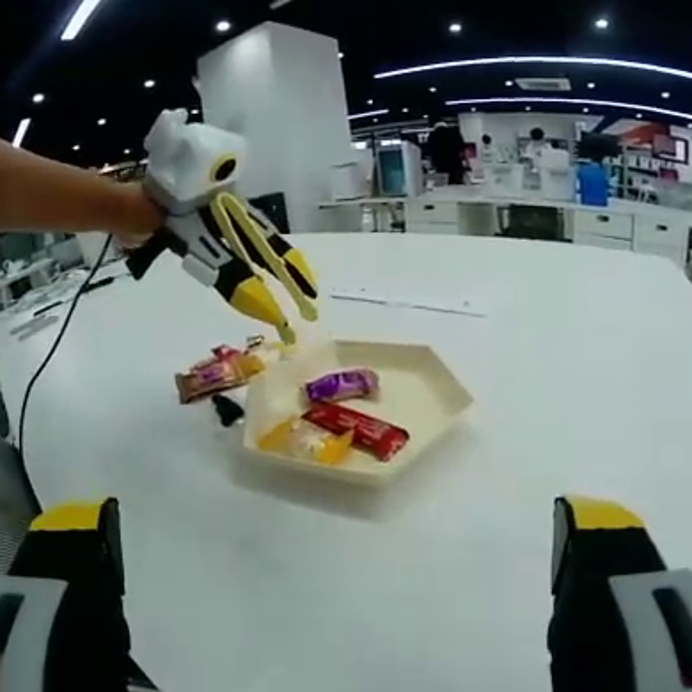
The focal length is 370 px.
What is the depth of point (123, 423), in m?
0.385
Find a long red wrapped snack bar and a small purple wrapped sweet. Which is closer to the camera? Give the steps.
Long red wrapped snack bar: pixel (355, 428), depth: about 31.3 cm
Small purple wrapped sweet: pixel (336, 384), depth: about 37.2 cm
Comparison: 31.3 < 37.2
Closer to the camera: long red wrapped snack bar
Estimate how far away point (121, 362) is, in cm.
54.8
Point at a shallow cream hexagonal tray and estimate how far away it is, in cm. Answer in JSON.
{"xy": [428, 410], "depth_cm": 34.4}
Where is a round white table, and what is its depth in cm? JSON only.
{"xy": [558, 421], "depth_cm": 30.0}
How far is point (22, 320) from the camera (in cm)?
94.3
